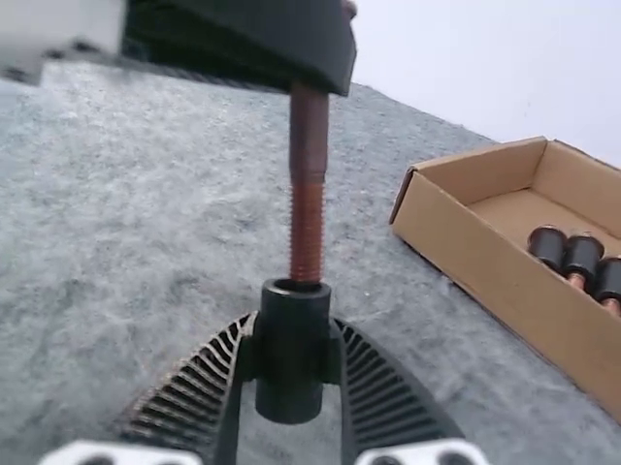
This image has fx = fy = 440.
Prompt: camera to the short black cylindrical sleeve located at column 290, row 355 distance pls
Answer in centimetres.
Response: Approximately 11.2 cm.

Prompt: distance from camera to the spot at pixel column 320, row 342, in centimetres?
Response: Approximately 11.4 cm.

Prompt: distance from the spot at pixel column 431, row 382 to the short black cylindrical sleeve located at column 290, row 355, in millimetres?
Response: Approximately 90 mm.

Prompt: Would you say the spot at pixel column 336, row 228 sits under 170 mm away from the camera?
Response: No.

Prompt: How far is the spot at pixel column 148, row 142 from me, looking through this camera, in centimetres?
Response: Approximately 29.9 cm.

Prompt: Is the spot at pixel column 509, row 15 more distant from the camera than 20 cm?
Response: Yes.

